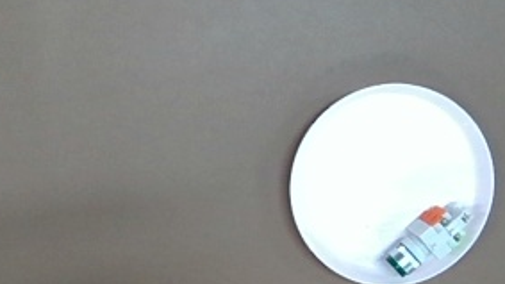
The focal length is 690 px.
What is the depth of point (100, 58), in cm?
62.1
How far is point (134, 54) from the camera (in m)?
0.621
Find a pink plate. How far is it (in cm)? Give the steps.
Position in the image: (372, 172)
Opposite edges: (318, 259), (465, 111)
Size in pixels = sqrt((465 - 318)**2 + (259 - 111)**2) = 209 px
Actual size ~ 18.7 cm
Depth = focal length * actual size / size in pixels = 690 * 18.7 / 209 = 61.7 cm
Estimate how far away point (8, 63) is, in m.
0.621
